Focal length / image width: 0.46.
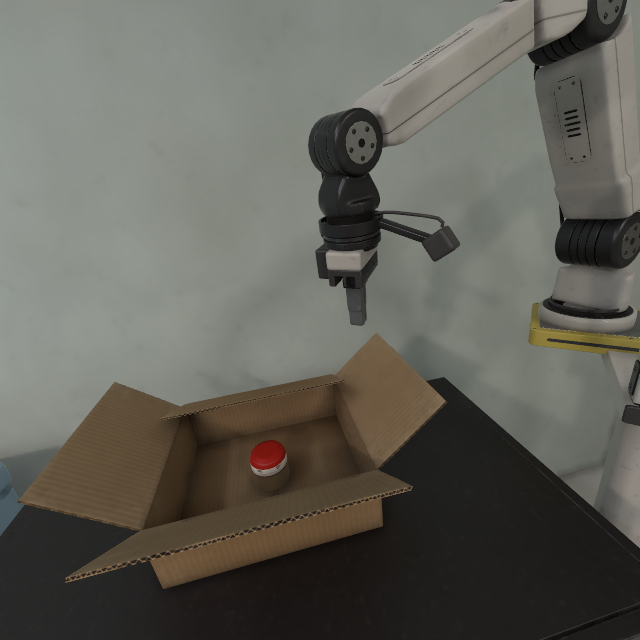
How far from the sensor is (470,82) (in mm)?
304

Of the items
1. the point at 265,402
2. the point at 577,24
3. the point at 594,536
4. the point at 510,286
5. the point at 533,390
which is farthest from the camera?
the point at 533,390

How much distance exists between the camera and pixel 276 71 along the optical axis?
2.313 ft

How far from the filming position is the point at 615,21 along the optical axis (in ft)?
1.16

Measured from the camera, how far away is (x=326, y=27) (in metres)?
0.70

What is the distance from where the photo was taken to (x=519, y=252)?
0.98 metres

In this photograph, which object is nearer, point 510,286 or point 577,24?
point 577,24

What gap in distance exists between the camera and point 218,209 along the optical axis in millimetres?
774

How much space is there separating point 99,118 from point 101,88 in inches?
2.26

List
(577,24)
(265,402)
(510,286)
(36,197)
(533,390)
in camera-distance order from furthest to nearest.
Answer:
(533,390), (510,286), (36,197), (265,402), (577,24)

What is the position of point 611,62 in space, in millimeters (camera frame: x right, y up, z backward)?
(338, 298, -360)

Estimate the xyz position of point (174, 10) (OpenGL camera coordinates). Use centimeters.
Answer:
(-29.8, 63.4, -63.7)

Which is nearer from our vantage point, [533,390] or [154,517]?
[154,517]

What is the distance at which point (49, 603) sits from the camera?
40.9 centimetres

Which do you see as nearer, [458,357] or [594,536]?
[594,536]

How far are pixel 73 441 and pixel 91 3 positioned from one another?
0.82 metres

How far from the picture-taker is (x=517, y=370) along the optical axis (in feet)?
3.76

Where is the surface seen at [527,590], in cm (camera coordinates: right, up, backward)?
(24.3, -31.7, -36.5)

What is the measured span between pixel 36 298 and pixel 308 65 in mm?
853

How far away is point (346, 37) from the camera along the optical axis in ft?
2.33

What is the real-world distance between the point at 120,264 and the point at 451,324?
0.97 meters

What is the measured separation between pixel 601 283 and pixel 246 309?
76.5 cm

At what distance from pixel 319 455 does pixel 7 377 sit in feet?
2.77
